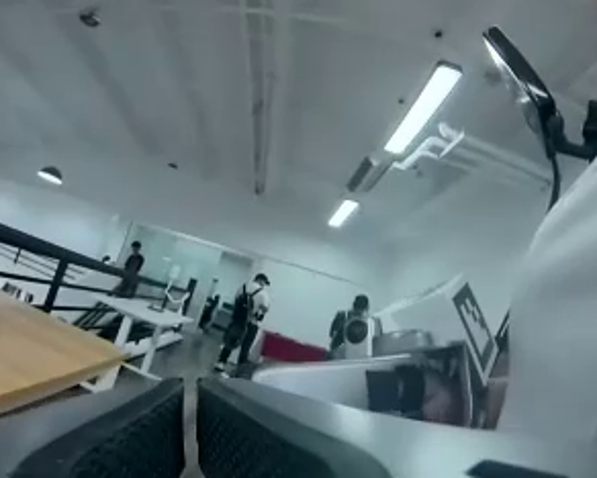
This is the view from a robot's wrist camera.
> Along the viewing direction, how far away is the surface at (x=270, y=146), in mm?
approx. 4583 mm
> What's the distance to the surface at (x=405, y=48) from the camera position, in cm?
approx. 258.4 cm
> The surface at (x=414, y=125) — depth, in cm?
approx. 267.9 cm
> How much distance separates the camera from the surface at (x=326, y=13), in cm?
approx. 233.7 cm
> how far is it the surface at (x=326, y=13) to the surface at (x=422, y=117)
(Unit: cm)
approx. 115.1 cm
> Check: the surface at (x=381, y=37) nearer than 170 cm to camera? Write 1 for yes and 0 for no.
0
